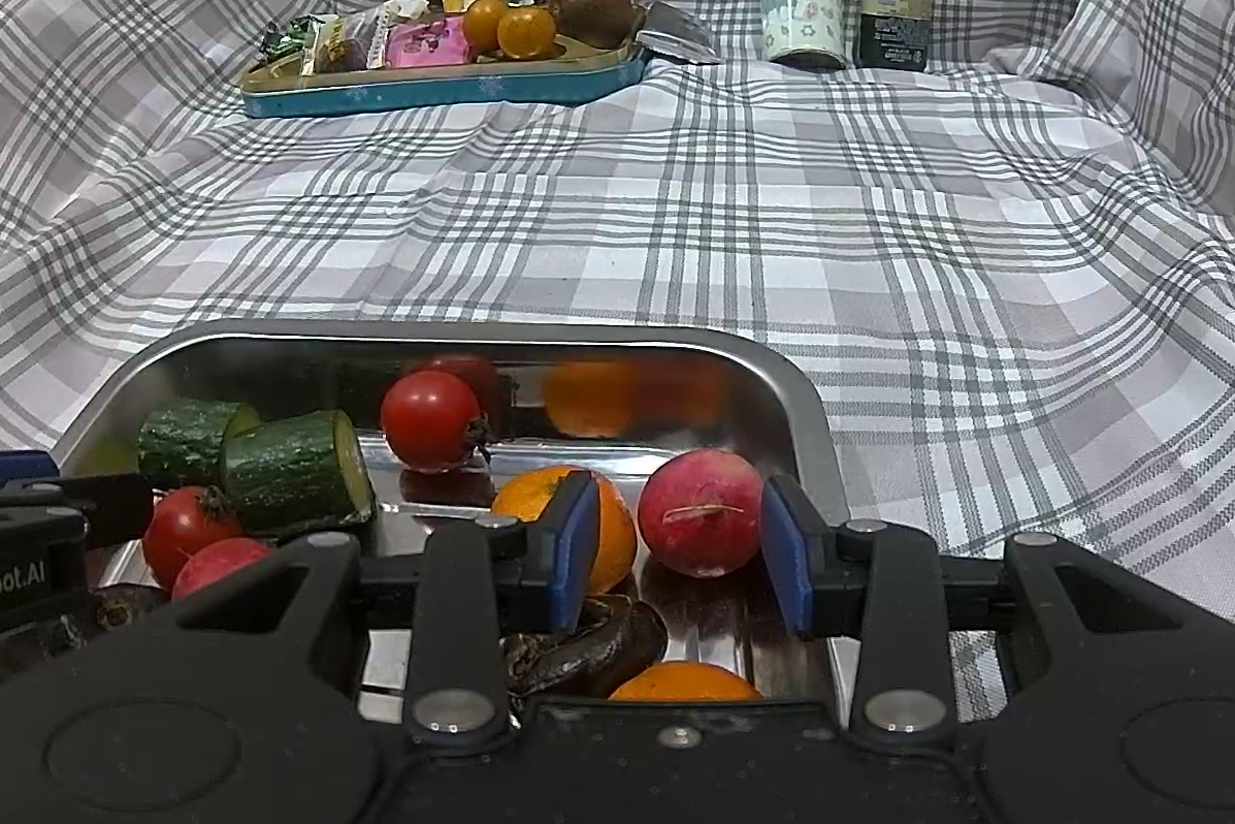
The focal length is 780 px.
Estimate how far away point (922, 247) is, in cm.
33.5
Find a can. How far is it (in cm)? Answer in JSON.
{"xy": [892, 16], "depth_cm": 55.4}
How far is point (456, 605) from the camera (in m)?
0.073
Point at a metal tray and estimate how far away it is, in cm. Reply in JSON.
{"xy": [801, 408], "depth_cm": 23.2}
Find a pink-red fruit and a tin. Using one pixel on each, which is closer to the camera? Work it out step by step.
Pink-red fruit: pixel (700, 510), depth ≈ 19.7 cm
Tin: pixel (448, 91), depth ≈ 48.2 cm
Compare the depths: 19.7 < 48.2
Answer: pink-red fruit
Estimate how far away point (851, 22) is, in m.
0.583
